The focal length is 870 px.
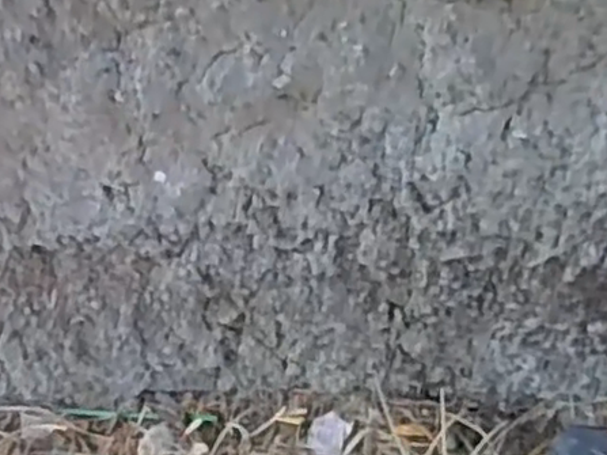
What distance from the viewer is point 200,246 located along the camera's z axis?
119.9 cm

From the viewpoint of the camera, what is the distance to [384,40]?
3.413 ft

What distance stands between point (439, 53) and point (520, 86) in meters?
0.108

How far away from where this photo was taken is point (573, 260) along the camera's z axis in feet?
3.825

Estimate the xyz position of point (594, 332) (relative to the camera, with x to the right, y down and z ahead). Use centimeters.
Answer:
(41.4, 14.9, 123.0)

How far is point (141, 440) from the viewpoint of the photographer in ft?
4.224

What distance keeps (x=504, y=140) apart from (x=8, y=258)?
68.4cm

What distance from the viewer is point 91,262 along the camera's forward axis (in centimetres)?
121.5

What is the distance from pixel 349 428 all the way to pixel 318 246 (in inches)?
10.76

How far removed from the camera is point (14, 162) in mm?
1145

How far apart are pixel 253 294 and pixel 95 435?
0.333 m

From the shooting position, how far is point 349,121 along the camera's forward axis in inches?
43.09

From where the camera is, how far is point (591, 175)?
1.099 m

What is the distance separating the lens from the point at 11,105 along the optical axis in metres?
1.100

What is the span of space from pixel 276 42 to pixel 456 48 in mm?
215

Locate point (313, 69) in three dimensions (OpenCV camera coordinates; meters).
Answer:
(0.012, -0.192, 1.062)

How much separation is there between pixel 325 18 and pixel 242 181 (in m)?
0.243

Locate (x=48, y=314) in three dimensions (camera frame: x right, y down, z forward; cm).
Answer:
(-36.5, 12.4, 126.3)
